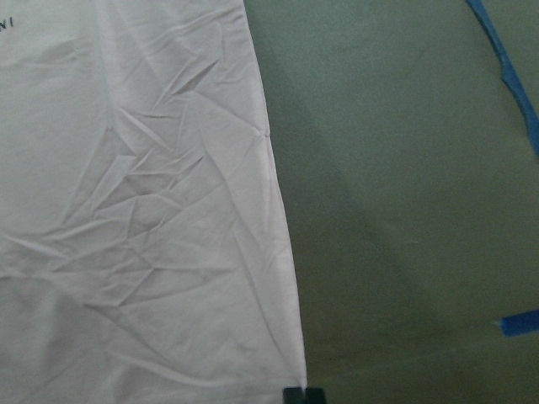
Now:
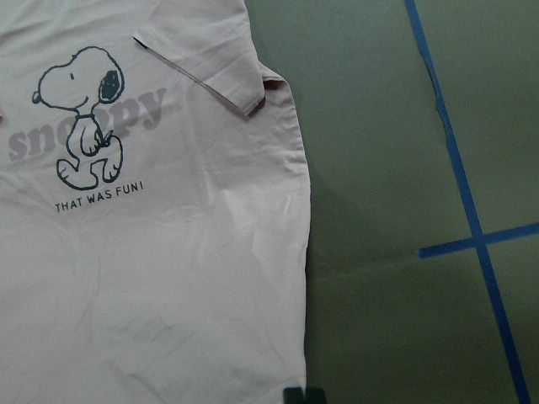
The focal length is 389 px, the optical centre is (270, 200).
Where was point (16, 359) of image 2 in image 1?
out of view
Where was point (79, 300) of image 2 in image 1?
out of view
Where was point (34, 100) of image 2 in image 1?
out of view
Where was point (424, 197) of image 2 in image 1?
[500, 223]
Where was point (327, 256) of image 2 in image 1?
[330, 332]
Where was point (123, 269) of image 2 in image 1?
out of view
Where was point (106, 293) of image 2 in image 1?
out of view
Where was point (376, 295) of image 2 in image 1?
out of view
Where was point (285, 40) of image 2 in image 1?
out of view
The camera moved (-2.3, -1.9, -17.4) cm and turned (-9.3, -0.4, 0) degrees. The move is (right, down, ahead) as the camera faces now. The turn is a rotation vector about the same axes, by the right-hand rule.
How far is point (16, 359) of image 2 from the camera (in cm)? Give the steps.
In image 1: out of view, so can't triangulate
Depth by eye: about 41.4 cm
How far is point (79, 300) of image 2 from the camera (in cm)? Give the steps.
In image 1: out of view, so can't triangulate
Depth by eye: about 42.0 cm
